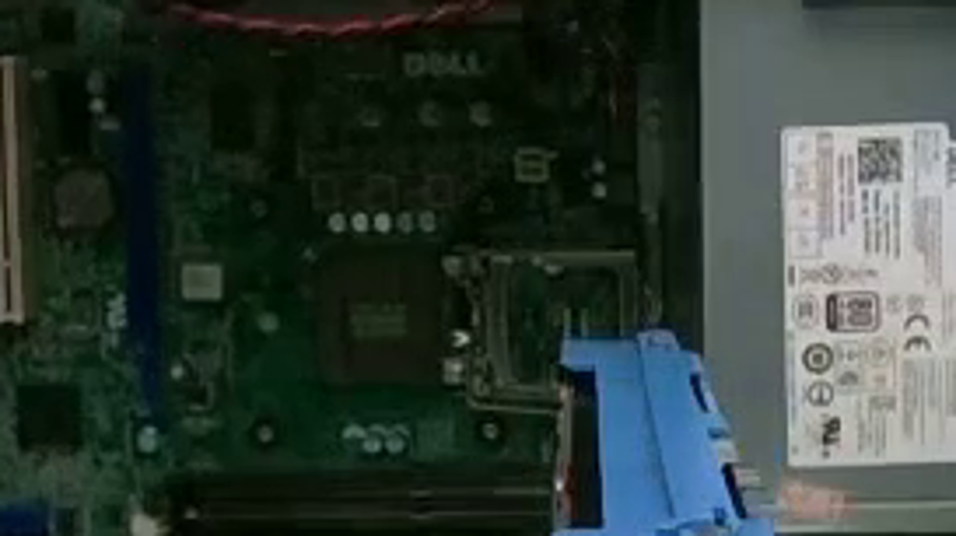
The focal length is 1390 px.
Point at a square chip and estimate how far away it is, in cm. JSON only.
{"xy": [379, 299], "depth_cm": 45.5}
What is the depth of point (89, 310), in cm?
45.6
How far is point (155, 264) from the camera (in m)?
0.452
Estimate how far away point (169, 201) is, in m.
0.454
